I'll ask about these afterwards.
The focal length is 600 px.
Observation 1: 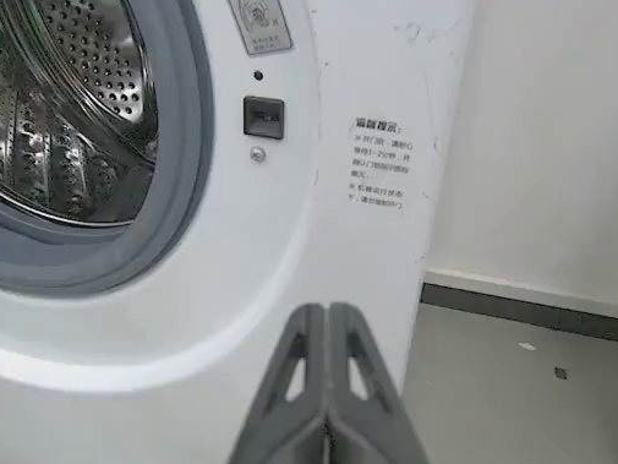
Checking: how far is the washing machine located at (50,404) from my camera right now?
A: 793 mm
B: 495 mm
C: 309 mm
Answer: B
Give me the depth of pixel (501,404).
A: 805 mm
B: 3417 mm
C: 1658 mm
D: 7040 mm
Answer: A
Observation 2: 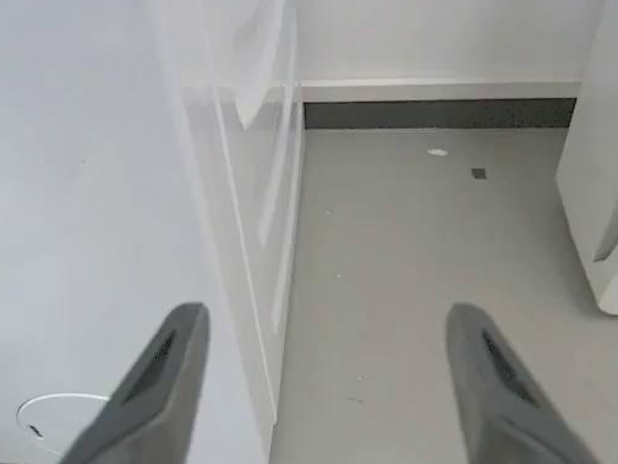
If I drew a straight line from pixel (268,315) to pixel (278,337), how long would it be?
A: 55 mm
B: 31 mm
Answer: A
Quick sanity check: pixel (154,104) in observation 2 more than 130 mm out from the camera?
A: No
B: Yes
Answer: B
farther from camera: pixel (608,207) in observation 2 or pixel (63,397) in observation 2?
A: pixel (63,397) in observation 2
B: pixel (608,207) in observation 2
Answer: B
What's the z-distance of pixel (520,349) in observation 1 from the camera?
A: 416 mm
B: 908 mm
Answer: B
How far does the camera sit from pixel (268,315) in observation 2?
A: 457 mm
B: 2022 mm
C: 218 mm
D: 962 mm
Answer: A
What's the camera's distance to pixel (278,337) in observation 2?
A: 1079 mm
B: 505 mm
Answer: B
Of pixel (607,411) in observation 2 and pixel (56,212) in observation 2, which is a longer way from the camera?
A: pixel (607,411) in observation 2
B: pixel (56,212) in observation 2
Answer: A
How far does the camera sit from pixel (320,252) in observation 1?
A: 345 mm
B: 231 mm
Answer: A
